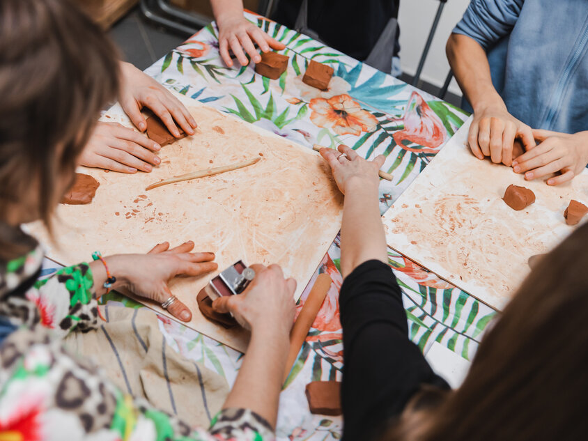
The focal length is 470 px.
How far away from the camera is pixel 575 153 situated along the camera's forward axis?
123cm

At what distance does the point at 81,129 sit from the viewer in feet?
1.85

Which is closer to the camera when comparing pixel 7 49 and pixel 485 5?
pixel 7 49

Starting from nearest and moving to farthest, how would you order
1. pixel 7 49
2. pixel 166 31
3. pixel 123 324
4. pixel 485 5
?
pixel 7 49 → pixel 123 324 → pixel 485 5 → pixel 166 31

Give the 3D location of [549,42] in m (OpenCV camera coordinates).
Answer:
(0.76, -0.53, 1.39)

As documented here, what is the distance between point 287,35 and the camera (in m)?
1.44

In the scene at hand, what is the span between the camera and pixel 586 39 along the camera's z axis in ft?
4.33

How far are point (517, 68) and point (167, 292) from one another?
125 cm

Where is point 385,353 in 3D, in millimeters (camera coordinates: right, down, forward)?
(143, 208, 729)

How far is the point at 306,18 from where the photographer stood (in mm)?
1717

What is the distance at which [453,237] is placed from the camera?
1059 millimetres

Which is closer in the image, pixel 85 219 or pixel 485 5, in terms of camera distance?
pixel 85 219

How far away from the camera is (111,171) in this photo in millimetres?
1045

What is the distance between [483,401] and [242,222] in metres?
0.61

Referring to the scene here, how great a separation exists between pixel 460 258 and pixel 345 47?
1.04 m

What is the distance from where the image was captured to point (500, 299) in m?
0.99

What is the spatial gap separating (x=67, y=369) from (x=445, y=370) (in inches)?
25.6

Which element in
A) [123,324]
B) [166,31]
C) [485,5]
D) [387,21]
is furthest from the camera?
[166,31]

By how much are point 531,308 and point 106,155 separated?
2.90ft

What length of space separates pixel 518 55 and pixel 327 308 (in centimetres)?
105

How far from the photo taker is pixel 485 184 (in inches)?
45.9

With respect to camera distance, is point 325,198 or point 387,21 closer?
point 325,198

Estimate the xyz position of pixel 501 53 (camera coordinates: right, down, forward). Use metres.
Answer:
(0.68, -0.55, 1.53)
